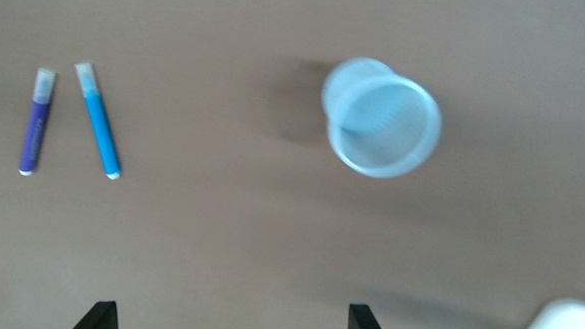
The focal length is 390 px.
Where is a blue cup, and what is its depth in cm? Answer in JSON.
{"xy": [384, 116], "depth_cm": 42.3}
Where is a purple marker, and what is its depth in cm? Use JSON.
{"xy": [33, 120], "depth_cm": 43.1}
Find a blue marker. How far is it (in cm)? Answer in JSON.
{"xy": [97, 120], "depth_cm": 42.9}
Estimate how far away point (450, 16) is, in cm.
38.5
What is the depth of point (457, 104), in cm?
42.4
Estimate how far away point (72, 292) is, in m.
0.553
